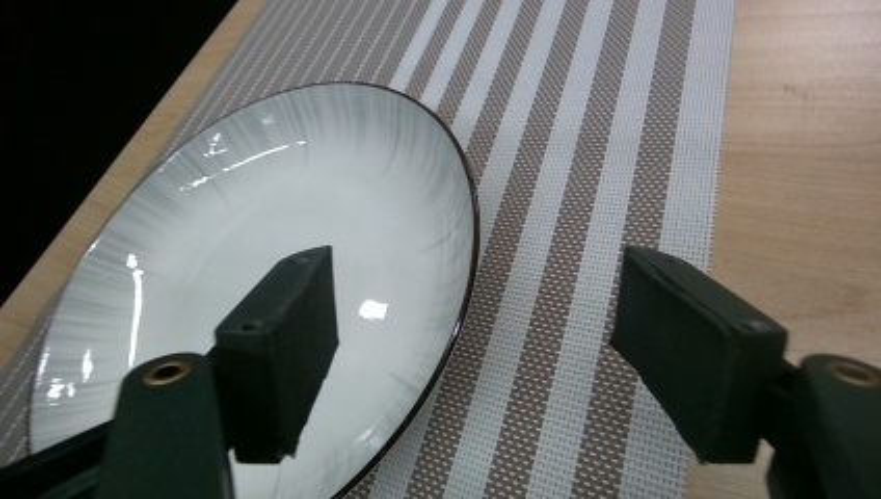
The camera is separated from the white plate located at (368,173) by 19.3 centimeters.
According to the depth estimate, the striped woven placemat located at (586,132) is 17.6 centimeters from the camera.
